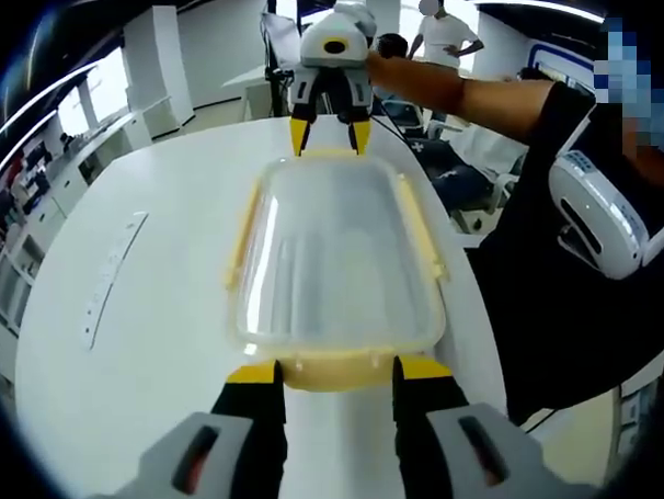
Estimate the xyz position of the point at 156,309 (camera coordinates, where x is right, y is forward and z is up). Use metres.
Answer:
(-0.238, 0.238, -0.081)

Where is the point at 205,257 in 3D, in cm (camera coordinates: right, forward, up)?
(-18.0, 29.3, -1.0)

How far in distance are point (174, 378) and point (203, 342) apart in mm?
61

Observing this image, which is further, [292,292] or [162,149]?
[162,149]

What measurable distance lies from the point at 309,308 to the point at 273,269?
0.195ft

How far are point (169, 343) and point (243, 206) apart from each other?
0.793 ft

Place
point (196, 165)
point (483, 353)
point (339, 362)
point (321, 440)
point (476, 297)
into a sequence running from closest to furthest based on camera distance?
point (339, 362) < point (321, 440) < point (483, 353) < point (476, 297) < point (196, 165)

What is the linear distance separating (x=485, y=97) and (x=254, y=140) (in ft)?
1.769

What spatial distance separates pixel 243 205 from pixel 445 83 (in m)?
0.422

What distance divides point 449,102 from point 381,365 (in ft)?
1.470

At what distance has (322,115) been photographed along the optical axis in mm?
639

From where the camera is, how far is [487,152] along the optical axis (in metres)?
0.845

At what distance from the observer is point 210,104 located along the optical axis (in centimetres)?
358.2

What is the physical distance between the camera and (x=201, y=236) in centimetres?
31.9

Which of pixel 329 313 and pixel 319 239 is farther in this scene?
pixel 319 239

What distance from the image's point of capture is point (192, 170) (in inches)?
17.91

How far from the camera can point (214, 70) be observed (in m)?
3.006

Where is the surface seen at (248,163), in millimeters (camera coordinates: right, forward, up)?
(-181, 451, 184)

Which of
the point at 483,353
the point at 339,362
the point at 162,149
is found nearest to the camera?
the point at 339,362

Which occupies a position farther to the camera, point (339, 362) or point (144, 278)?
point (144, 278)

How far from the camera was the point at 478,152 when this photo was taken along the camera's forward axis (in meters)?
0.872

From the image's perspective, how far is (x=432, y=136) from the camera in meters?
1.147

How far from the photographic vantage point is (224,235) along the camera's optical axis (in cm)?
32.0
